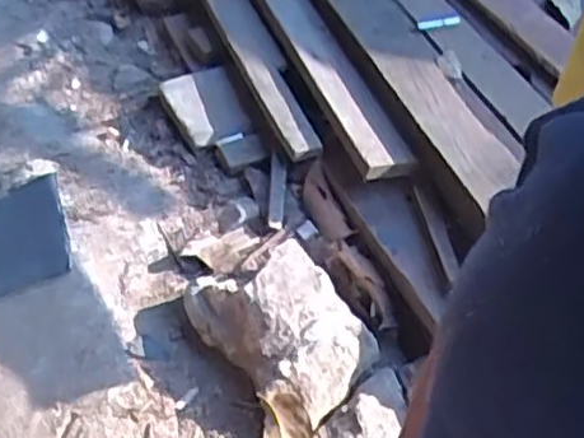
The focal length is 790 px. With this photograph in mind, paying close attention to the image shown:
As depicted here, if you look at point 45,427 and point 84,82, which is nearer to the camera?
point 45,427

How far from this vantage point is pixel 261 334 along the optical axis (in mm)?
682

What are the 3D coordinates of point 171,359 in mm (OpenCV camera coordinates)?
(-113, 131, 733)

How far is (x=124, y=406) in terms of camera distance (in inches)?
27.82

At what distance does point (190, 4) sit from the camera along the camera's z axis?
984 millimetres

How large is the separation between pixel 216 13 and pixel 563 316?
0.804 metres

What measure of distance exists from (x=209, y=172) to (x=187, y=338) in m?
0.193

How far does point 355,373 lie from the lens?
2.290ft

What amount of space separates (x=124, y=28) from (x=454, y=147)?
503 mm

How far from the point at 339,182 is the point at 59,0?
0.554 metres

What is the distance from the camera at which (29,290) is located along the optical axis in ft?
2.564

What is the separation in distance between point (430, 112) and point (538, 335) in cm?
59.9

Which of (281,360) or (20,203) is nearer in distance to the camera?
(281,360)

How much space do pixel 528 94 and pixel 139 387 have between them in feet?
1.628

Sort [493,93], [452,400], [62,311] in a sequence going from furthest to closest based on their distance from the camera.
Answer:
[493,93] > [62,311] > [452,400]

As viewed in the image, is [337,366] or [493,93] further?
[493,93]

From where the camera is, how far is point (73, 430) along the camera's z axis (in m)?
0.693

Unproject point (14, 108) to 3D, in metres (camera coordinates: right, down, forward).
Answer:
(-0.338, -0.134, 0.954)

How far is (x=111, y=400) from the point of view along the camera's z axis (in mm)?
711

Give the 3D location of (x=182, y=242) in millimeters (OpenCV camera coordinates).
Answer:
(-112, 24, 810)

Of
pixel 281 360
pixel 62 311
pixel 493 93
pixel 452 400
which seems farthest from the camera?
pixel 493 93

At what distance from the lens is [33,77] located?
981 millimetres

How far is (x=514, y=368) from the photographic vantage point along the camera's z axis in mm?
212
